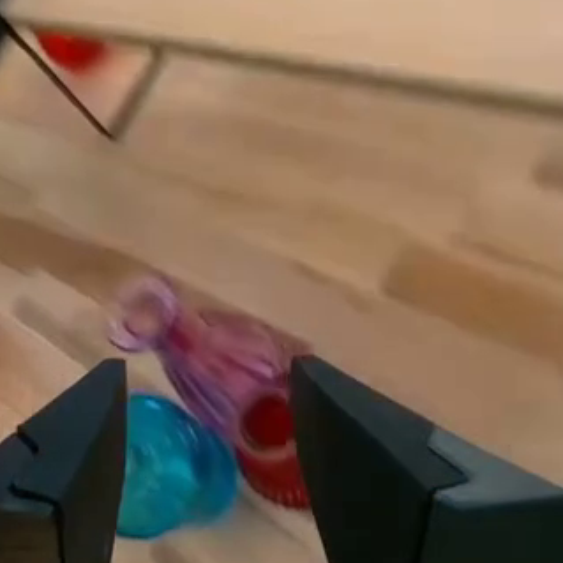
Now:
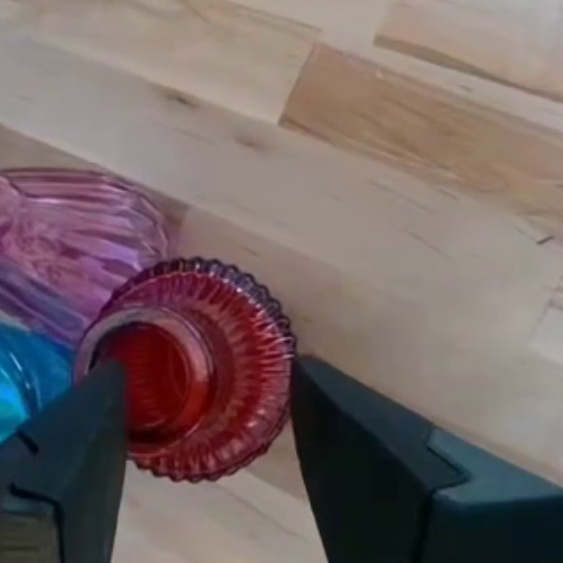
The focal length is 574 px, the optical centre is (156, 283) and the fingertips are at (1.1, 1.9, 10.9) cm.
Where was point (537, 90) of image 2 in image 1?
out of view
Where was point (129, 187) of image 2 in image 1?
[270, 329]
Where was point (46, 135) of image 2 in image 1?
[216, 289]
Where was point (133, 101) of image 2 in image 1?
[278, 270]
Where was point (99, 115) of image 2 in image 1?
[253, 278]
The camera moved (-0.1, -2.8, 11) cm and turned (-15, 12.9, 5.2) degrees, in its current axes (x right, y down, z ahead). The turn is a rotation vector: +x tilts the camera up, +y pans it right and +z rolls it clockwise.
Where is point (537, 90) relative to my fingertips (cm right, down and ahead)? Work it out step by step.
In image 1: out of view, so can't triangulate
Depth ≈ 21.1 cm
Right of the camera ≈ 14.2 cm
Down from the camera ≈ -7.2 cm
From the fingertips = (right, down, depth) - fingertips = (14.2, -7.2, 21.1) - (1.1, 1.9, 10.9) = (13.1, -9.1, 10.2) cm
Would closing now pinch that exact spot? no
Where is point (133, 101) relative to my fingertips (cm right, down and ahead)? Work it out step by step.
In image 1: (278, 270)
Lens distortion: small, but the parallax is too slight for a reliable depth
Depth ≈ 25.5 cm
Right of the camera = (x - centre x) * depth / focal length = (133 - 156) * 25.5 / 574 = -1.0 cm
Down from the camera = (y - centre y) * depth / focal length = (101 - 283) * 25.5 / 574 = -8.1 cm
From the fingertips = (right, down, depth) - fingertips = (-1.0, -8.1, 25.5) - (1.1, 1.9, 10.9) = (-2.1, -10.0, 14.6) cm
Would closing now pinch that exact spot? no
